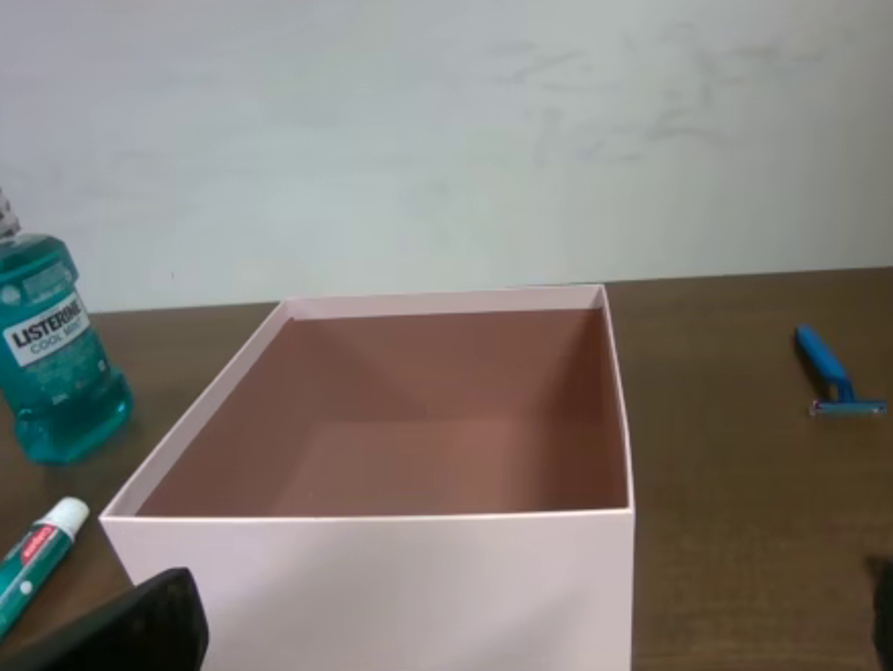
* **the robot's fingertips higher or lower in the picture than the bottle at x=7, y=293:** lower
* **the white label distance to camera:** 40.2 cm
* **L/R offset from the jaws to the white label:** left 29.1 cm
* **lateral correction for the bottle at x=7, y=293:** left
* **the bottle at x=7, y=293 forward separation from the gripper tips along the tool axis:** 29.0 cm
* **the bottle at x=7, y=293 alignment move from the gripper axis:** left 30.1 cm and down 5.1 cm
